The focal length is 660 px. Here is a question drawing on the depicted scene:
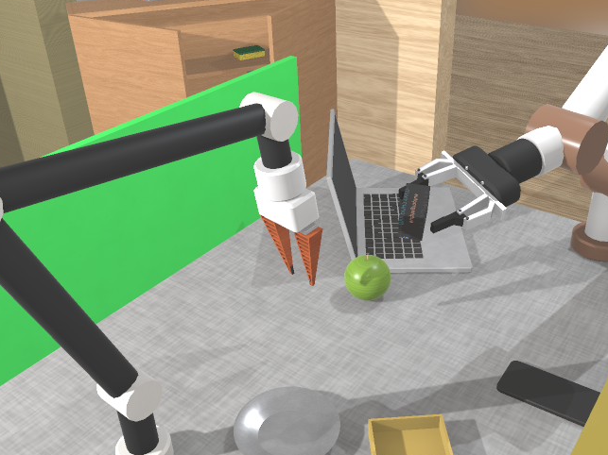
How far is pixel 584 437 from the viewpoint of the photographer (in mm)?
250

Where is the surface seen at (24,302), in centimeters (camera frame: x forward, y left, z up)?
(68.0, 27.9, -7.5)

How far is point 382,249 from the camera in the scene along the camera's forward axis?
131.0 centimetres

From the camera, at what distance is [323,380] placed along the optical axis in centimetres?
102.7

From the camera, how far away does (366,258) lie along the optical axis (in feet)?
3.846

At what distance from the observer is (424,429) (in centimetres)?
93.1

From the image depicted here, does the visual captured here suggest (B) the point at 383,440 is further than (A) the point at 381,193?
No

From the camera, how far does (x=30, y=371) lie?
108.0 cm

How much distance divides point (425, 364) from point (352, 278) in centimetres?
20.2

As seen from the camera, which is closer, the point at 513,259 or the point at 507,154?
the point at 507,154

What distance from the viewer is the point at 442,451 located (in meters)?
0.895

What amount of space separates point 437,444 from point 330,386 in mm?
188

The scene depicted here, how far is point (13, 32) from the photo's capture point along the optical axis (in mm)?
2361

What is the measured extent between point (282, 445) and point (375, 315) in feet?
1.043

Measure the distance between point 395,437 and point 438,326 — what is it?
0.848 ft

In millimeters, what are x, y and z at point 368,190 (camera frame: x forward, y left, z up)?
(1528, -149, 86)
